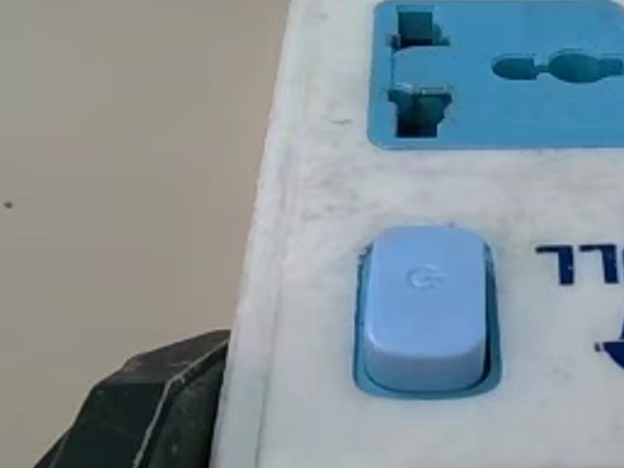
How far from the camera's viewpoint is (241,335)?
8.3cm

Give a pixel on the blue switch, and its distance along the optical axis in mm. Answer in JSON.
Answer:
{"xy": [418, 314], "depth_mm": 77}

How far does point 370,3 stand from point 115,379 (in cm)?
6.4

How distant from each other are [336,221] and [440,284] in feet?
0.05

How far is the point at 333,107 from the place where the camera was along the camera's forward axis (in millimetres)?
105

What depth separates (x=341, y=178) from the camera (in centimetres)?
9.5

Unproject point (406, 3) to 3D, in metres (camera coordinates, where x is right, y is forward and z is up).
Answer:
(0.012, 0.120, 0.029)

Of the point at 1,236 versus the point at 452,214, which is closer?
the point at 452,214

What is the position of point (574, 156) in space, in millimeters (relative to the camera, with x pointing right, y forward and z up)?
(26, 95, 8)

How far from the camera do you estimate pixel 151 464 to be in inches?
2.66

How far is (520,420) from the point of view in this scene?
74 mm

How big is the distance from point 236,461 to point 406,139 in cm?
4.0

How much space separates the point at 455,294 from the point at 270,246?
19 millimetres

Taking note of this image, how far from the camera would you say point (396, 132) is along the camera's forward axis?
0.10 meters

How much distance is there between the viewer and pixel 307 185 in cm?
9.5

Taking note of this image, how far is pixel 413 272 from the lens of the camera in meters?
0.08
